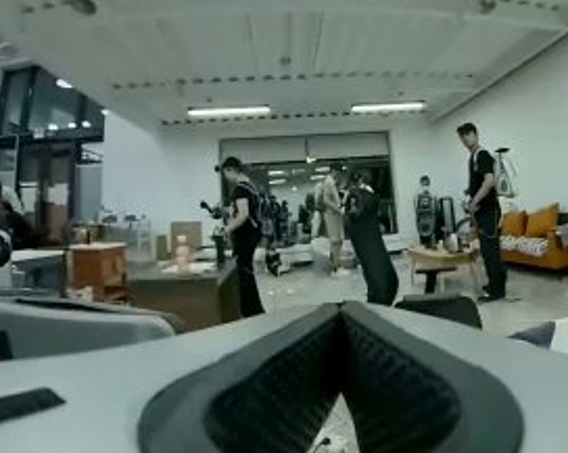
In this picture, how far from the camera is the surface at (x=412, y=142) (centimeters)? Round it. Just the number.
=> 466
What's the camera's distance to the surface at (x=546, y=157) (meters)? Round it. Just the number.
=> 3.15
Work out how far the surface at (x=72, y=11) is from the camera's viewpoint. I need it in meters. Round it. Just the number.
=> 2.30
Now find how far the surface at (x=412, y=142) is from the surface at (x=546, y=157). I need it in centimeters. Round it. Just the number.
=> 207
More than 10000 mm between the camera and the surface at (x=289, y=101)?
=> no
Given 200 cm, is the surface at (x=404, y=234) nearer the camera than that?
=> no
